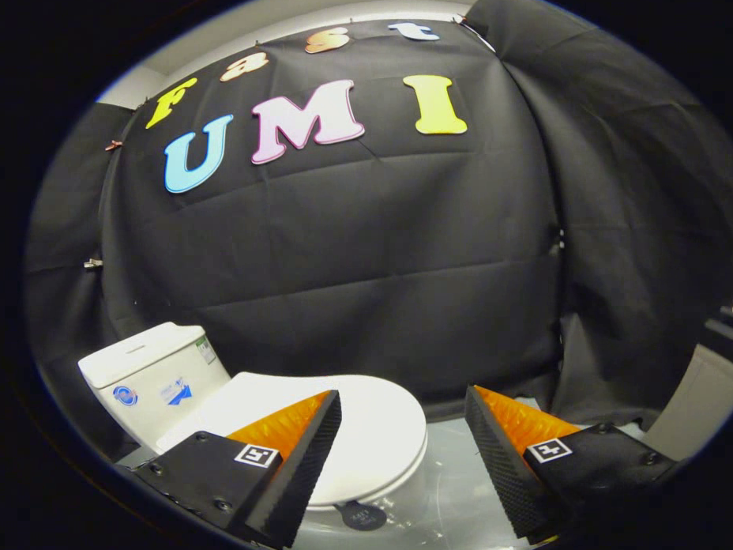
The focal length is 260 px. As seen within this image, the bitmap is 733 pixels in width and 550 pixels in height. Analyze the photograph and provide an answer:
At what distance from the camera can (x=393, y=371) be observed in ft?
2.502

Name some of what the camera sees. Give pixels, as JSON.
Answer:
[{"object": "pale glossy floor", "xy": [444, 480]}]

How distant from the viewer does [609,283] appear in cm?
47.5

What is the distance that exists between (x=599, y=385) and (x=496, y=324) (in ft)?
1.511

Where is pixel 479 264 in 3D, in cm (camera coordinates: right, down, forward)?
(32.4, -3.8, 69.9)

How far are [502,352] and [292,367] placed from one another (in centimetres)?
70.1

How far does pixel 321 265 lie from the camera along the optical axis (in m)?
0.726

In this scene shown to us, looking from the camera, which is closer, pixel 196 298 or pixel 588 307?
pixel 588 307

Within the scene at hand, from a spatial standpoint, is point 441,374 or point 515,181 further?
point 441,374

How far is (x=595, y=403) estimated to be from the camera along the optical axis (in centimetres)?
49.9

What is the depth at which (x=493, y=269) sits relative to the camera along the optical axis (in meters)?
0.698

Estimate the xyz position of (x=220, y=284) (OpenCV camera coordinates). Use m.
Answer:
(-0.474, 0.031, 0.745)

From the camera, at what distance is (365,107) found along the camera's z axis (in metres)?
0.655

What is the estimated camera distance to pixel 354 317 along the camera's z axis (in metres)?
0.738

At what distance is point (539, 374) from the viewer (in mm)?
769

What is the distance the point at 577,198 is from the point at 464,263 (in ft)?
1.407

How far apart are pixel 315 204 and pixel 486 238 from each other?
1.656 ft

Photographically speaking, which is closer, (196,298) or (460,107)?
(460,107)
